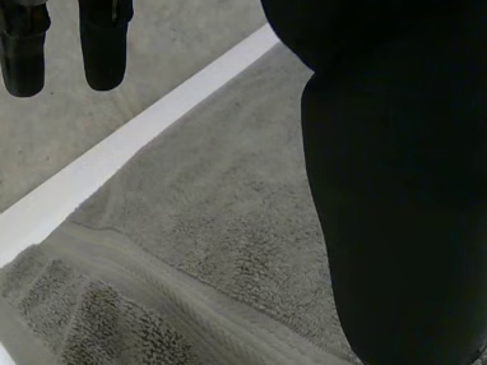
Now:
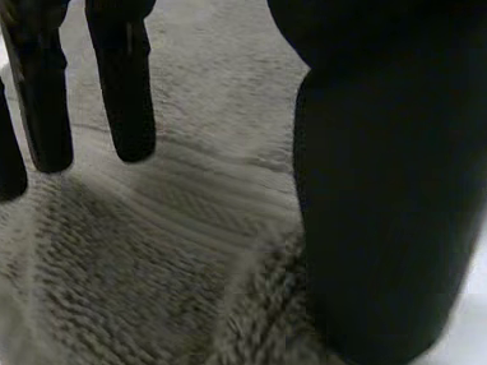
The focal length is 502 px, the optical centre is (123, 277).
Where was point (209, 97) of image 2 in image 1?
[303, 273]
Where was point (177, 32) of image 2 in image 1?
[270, 193]
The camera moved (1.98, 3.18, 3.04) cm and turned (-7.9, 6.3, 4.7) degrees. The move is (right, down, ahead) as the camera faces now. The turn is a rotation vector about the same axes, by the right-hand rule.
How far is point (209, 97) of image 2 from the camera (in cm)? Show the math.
Match in image 1: (303, 273)
Lens distortion: small
Corrected for the turn = (303, 273) rotated by (7.9, -6.3, -4.7) degrees = (241, 192)
Disparity in y = 192 - 97 = 95 px
Pixels from centre = 192 - 277 = -85 px
Depth = (focal length * move down - pixels from centre * move ahead) / disparity = (502 * 3.18 - (-85) * 3.04) / 95 = (1596.36 - (-258.4)) / 95 = 1854.76 / 95 = 19.5 cm
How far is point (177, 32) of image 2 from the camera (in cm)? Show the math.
Match in image 1: (270, 193)
Lens distortion: small
Corrected for the turn = (270, 193) rotated by (7.9, -6.3, -4.7) degrees = (205, 113)
Disparity in y = 113 - 32 = 81 px
Pixels from centre = 113 - 277 = -164 px
Depth = (focal length * move down - pixels from centre * move ahead) / disparity = (502 * 3.18 - (-164) * 3.04) / 81 = (1596.36 - (-498.56)) / 81 = 2094.92 / 81 = 25.9 cm
